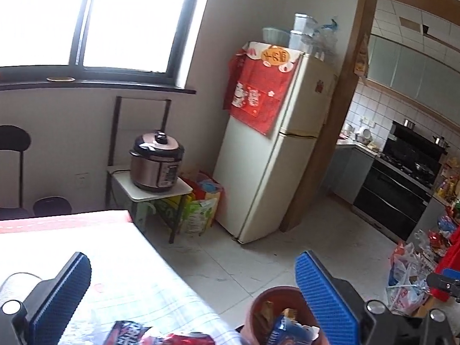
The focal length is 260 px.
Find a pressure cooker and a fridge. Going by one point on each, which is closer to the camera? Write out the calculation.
Pressure cooker: pixel (155, 154), depth ≈ 125.0 cm
Fridge: pixel (259, 171), depth ≈ 160.6 cm
Depths: 125.0 < 160.6
Closer to the camera: pressure cooker
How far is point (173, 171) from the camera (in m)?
1.337
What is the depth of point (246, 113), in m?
1.610
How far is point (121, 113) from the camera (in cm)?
141.0
